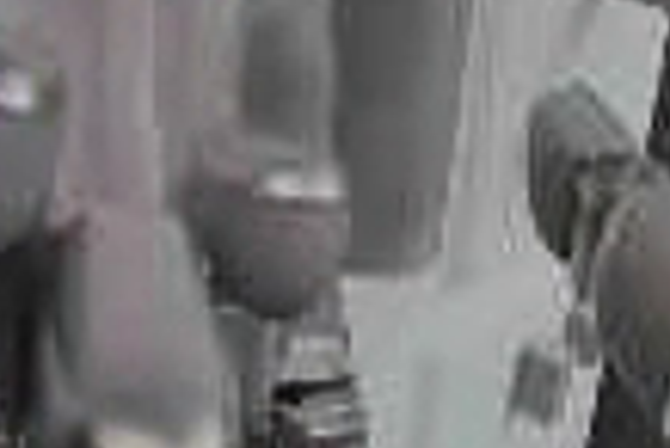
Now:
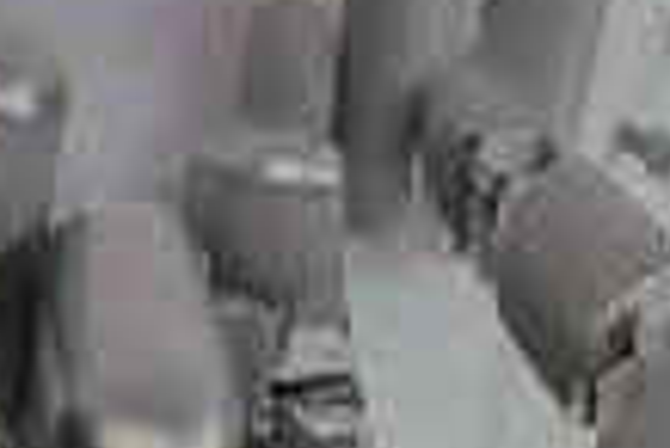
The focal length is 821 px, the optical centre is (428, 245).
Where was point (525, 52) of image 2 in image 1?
[405, 29]
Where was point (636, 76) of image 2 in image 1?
[549, 43]
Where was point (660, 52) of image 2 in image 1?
[574, 16]
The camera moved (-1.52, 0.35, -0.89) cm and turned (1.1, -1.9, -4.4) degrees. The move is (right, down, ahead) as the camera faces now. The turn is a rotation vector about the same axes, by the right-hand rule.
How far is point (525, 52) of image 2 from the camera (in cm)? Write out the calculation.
Match in image 1: (405, 29)
Lens distortion: too large to triangulate
Depth ≈ 15.9 cm
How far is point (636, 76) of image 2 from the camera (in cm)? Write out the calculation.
Match in image 1: (549, 43)
Lens distortion: too large to triangulate
Depth ≈ 25.8 cm
